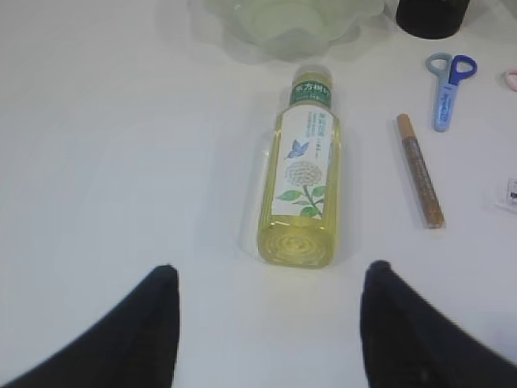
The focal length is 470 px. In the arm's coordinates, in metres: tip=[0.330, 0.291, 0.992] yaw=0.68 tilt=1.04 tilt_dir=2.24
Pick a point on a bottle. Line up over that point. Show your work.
Bottle: at (303, 182)
Going straight down, the gripper lands: below the picture
Error right in the picture ≈ 0.032 m
Error up in the picture ≈ 0.170 m
Picture right, in the arm's axes = (cos(yaw), sin(yaw)) = (cos(0.68), sin(0.68)) = (0.778, 0.629)
Picture up, in the arm's axes = (-sin(yaw), cos(yaw)) = (-0.629, 0.778)
Move = error right · picture right + error up · picture up = 0.032 · (0.778, 0.629) + 0.170 · (-0.629, 0.778) = (-0.082, 0.152) m
New position = tip + move = (0.330, 0.291) + (-0.082, 0.152) = (0.248, 0.443) m
Length of the move = √((-0.082)² + 0.152²) = 0.173 m
Lined up already (within 0.02 m)? 0.173 ≥ 0.02, so no
